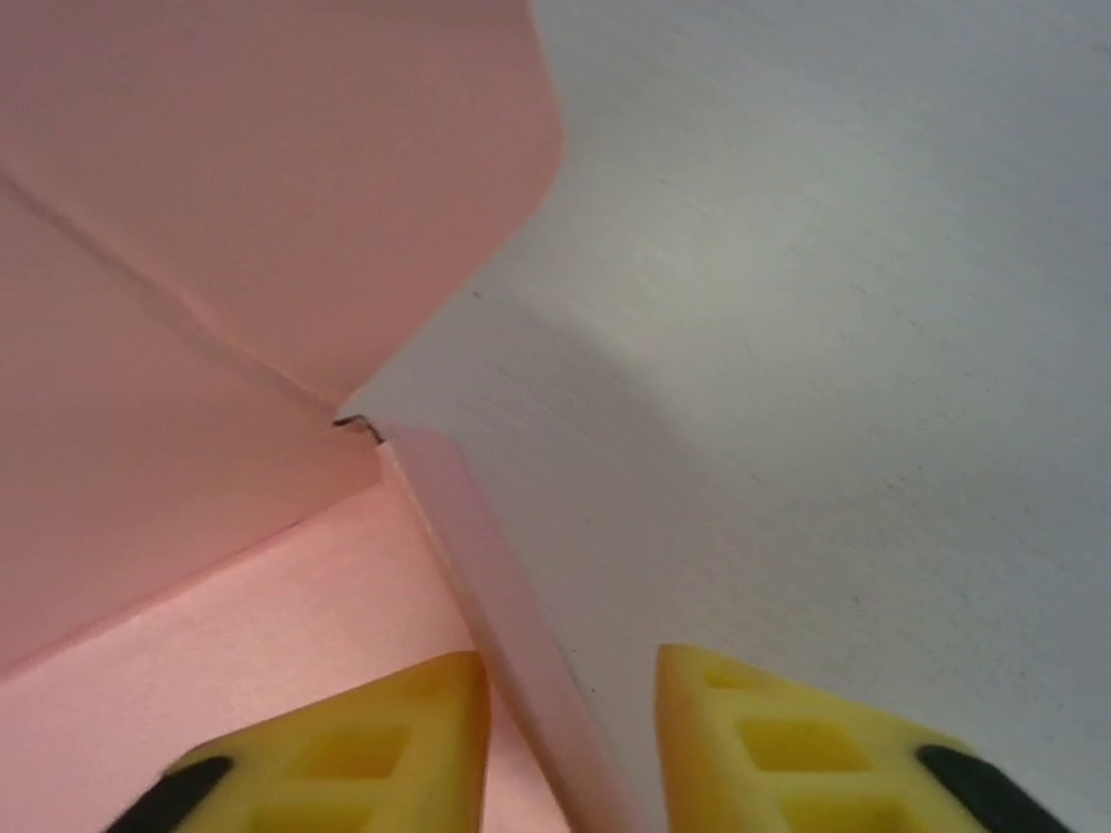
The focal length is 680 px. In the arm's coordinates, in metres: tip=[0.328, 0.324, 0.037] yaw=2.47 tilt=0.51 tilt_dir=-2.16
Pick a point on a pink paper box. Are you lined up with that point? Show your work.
Pink paper box: at (252, 190)
Going straight down, the gripper lands at: (571, 638)
Error right in the picture: about -0.050 m
Error up in the picture: about 0.074 m
Picture right, in the arm's axes = (cos(yaw), sin(yaw)) = (cos(2.47), sin(2.47)) = (-0.783, 0.622)
Picture up, in the arm's axes = (-sin(yaw), cos(yaw)) = (-0.622, -0.783)
Move = error right * picture right + error up * picture up = -0.050 * (-0.783, 0.622) + 0.074 * (-0.622, -0.783) = (-0.007, -0.089) m
Goal = tip + move = (0.328, 0.324) + (-0.007, -0.089) = (0.321, 0.235) m
Length of the move = sqrt((-0.007)^2 + (-0.089)^2) = 0.089 m
Lined up (within 0.02 m)? 0.089 >= 0.02, so no
